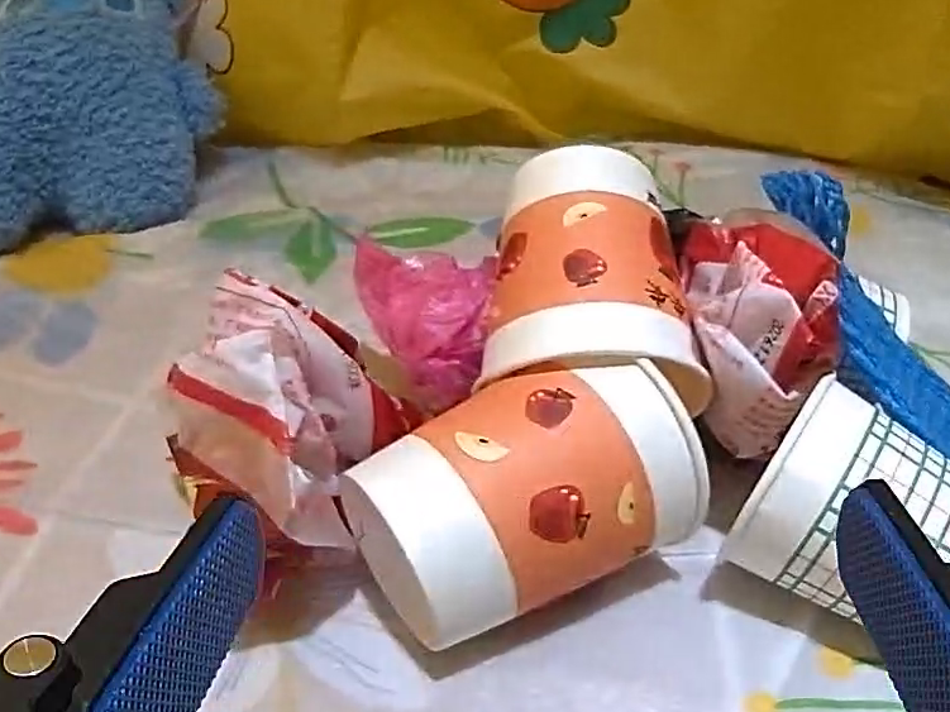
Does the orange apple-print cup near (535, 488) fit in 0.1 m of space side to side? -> yes
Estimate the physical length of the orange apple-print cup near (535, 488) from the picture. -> 9.1 cm
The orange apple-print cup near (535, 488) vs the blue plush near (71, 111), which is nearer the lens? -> the orange apple-print cup
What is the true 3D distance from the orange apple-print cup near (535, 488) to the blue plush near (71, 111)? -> 33.6 cm
